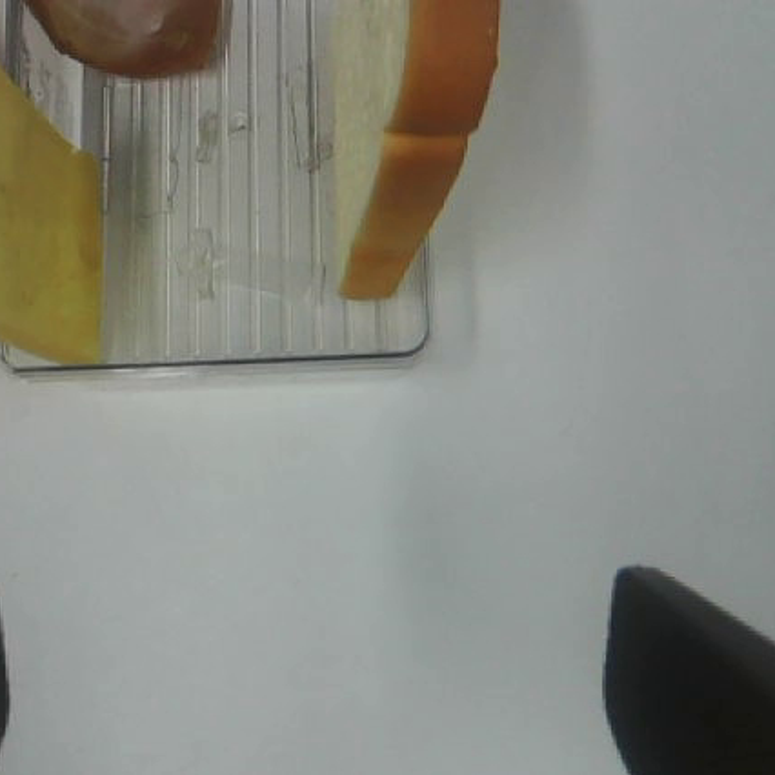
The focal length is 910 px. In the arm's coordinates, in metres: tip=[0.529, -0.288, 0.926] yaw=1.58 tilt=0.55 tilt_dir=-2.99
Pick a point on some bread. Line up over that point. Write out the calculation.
Bread: at (415, 62)
Where the gripper would land: (330, 598)
Gap right in the image ~ 0.021 m
Gap up in the image ~ 0.115 m
Image right, in the arm's axes = (cos(yaw), sin(yaw)) = (cos(1.58), sin(1.58)) = (-0.009, 1.000)
Image up, in the arm's axes = (-sin(yaw), cos(yaw)) = (-1.000, -0.009)
Move = gap right * image right + gap up * image up = 0.021 * (-0.009, 1.000) + 0.115 * (-1.000, -0.009) = (-0.115, 0.020) m
New position = tip + move = (0.529, -0.288) + (-0.115, 0.020) = (0.414, -0.268) m
Distance to move = sqrt((-0.115)**2 + 0.020**2) = 0.117 m
Lined up before the move (within 0.02 m)? 0.117 >= 0.02, so no
